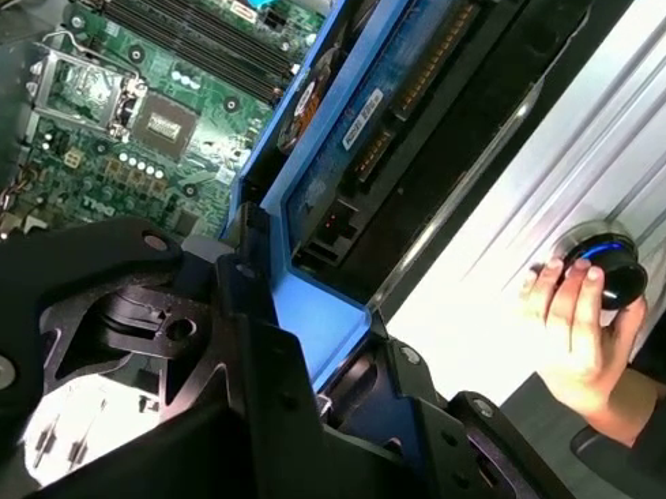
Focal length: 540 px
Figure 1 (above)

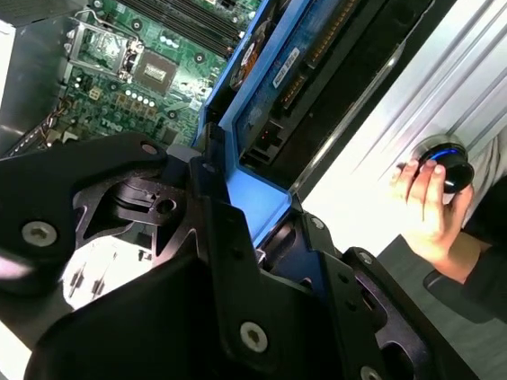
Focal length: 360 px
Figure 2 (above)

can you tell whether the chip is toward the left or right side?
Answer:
left
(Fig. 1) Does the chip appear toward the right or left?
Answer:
left
